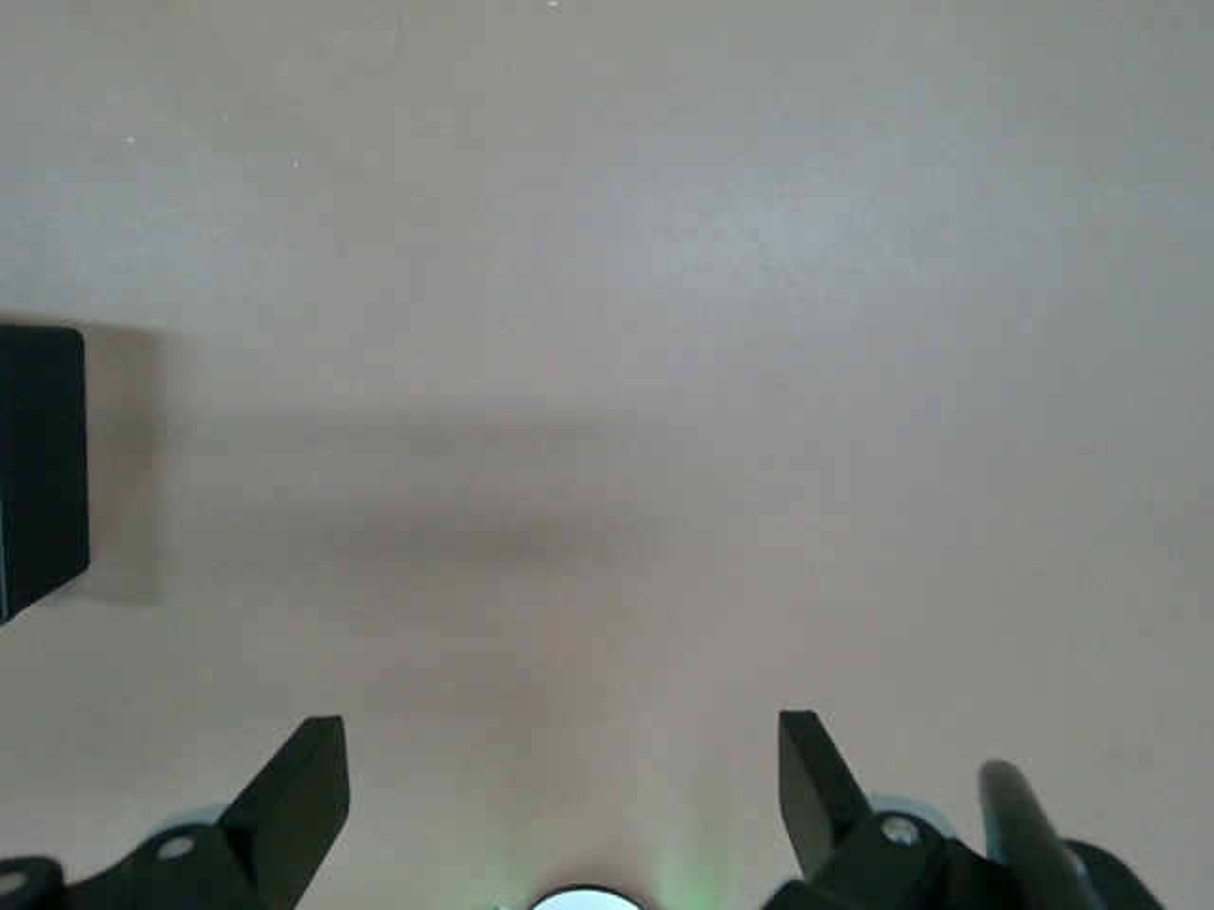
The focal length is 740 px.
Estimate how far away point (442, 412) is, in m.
0.624
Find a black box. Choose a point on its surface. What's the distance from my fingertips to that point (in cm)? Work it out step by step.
Where the fingertips would meet: pixel (563, 725), depth ≈ 16.4 cm
Black box: pixel (44, 431), depth ≈ 58.3 cm
Forward = object depth − fingertip depth = 58.3 − 16.4 = 41.9 cm
Right of the fingertips ≈ -44.4 cm
Down from the fingertips ≈ -8.1 cm
Total distance = √(forward² + right² + down²) = √(41.9² + (-44.4)² + (-8.1)²) = 61.6 cm
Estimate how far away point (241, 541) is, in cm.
65.4
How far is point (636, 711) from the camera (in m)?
0.667
